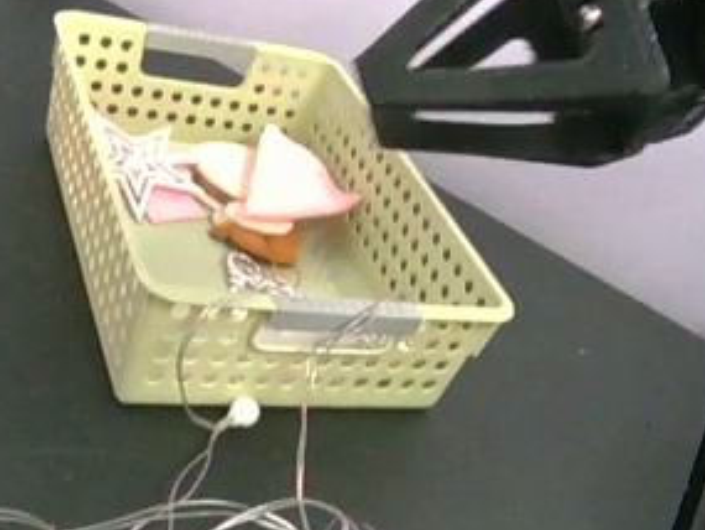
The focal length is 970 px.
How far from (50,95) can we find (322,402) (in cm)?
28.7

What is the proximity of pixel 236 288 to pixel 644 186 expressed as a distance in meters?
0.38

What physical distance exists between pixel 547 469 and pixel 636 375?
0.15 metres

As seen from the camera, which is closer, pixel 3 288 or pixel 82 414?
pixel 82 414

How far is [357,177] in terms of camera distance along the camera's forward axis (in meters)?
0.66

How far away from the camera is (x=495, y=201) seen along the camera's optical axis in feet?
2.82

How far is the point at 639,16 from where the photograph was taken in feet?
0.86

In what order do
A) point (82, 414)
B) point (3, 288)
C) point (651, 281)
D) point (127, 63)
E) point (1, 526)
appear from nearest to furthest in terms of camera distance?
point (1, 526) < point (82, 414) < point (3, 288) < point (127, 63) < point (651, 281)

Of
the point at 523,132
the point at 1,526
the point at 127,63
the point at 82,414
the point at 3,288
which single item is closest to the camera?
the point at 523,132

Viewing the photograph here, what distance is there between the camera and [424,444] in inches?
21.31

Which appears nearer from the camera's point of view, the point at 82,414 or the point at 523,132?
the point at 523,132

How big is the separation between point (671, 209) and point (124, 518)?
0.55 metres

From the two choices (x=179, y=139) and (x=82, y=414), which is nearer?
(x=82, y=414)

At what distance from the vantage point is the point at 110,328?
1.581 feet

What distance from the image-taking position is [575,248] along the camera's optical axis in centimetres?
84.7

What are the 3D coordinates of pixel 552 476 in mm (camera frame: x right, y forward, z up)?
(112, 564, -121)

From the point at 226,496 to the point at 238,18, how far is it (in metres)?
0.57

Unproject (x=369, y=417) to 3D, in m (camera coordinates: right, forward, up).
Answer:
(0.009, 0.543, -0.085)

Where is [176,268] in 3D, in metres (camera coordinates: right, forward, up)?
(-0.107, 0.583, -0.002)

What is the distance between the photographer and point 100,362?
49.3 centimetres

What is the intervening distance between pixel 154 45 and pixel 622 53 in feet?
1.52

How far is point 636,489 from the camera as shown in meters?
0.58

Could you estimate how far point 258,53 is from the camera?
696mm
